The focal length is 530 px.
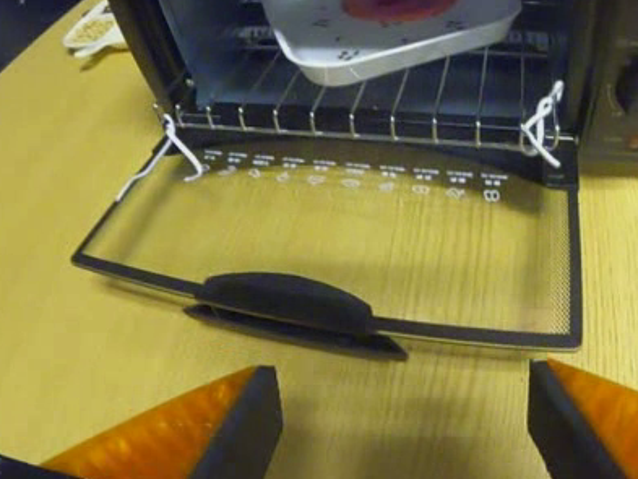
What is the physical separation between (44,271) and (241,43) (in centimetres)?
23.6

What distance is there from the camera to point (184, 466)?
103mm

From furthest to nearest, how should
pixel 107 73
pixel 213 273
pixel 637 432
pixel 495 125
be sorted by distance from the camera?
pixel 107 73 > pixel 213 273 > pixel 495 125 > pixel 637 432

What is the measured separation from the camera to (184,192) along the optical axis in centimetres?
34.9

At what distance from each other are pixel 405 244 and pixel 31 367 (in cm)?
24.4

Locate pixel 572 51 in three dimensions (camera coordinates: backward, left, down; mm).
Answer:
(-218, -120, -101)

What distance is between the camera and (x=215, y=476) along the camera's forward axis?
102 millimetres

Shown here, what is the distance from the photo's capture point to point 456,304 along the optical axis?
10.10 inches

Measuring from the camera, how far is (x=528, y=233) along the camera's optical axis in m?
0.273

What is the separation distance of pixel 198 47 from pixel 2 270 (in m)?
0.235

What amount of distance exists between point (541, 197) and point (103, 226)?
278 millimetres

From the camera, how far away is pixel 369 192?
1.028 ft

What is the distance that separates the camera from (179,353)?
27.6 centimetres

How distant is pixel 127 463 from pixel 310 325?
0.141m

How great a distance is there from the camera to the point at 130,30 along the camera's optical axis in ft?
0.933

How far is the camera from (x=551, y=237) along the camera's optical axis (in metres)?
0.267

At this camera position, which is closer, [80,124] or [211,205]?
[211,205]

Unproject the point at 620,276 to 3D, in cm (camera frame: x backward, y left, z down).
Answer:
(-24.3, -15.3, 2.7)

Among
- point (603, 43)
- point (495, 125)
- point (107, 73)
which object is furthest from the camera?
point (107, 73)

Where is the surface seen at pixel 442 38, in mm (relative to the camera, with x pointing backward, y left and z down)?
(-270, -67, -128)

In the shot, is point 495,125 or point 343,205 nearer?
point 495,125

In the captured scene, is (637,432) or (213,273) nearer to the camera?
(637,432)

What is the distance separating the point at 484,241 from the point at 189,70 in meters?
0.219
